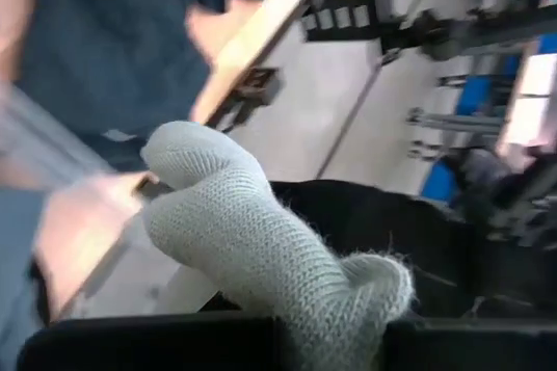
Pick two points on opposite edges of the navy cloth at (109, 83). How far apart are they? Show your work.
Physical size ≈ 15.7 cm
Edges: (17, 83), (204, 83)
Apparent size = 204 - 17 = 187 px
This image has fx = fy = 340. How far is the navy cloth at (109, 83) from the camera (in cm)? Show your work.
Distance from the camera = focal length · physical size / apparent size = 340 · 15.7 / 187 = 28.5 cm
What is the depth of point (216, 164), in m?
0.089
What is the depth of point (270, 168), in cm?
214.6
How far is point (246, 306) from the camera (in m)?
0.064
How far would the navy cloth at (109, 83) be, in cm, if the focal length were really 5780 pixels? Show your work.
Distance from the camera = focal length · physical size / apparent size = 5780 · 15.7 / 187 = 485.3 cm
